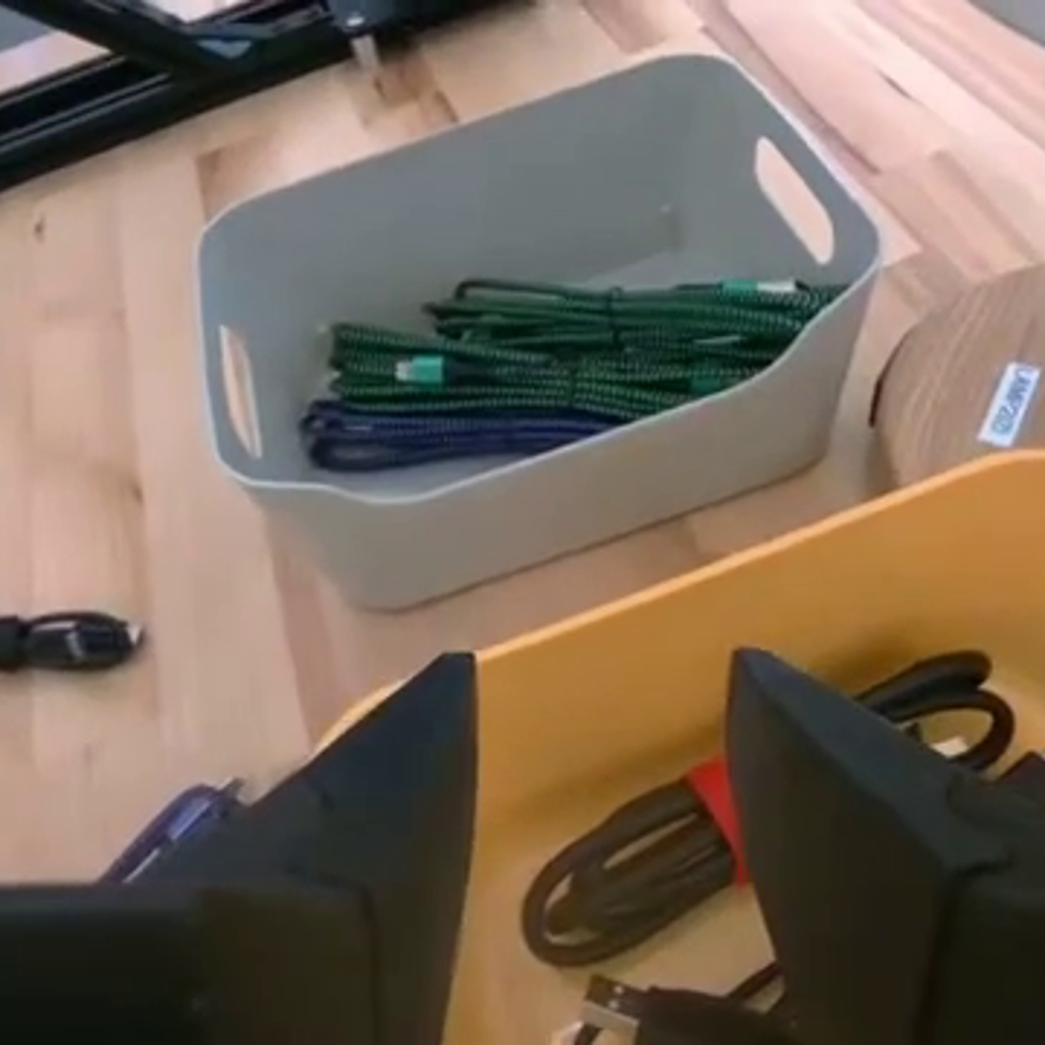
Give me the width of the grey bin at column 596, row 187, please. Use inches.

Around 7.7 in across.

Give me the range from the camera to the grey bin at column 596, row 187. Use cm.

Roughly 35.1 cm from the viewpoint.

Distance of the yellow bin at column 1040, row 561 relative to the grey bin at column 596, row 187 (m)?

Best guess: 0.210 m.

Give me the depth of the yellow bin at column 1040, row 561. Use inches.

Around 8.8 in.

